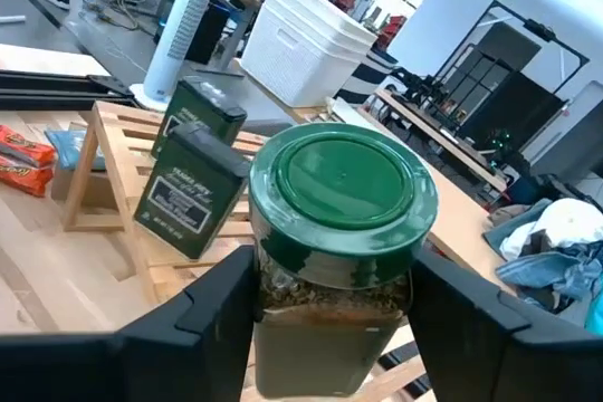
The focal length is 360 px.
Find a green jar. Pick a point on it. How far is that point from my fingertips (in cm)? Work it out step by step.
Where the fingertips would meet: at (333, 262), depth ≈ 10.9 cm
Green jar: at (344, 197), depth ≈ 8.2 cm
Ahead = object depth - fingertip depth = 8.2 - 10.9 = -2.7 cm
Right of the fingertips ≈ 0.0 cm
Down from the fingertips ≈ -1.9 cm
Straight-line distance = √(ahead² + right² + down²) = √((-2.7)² + 0.0² + (-1.9)²) = 3.3 cm
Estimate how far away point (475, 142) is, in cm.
311.4
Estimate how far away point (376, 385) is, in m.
0.51
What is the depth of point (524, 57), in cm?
298.8
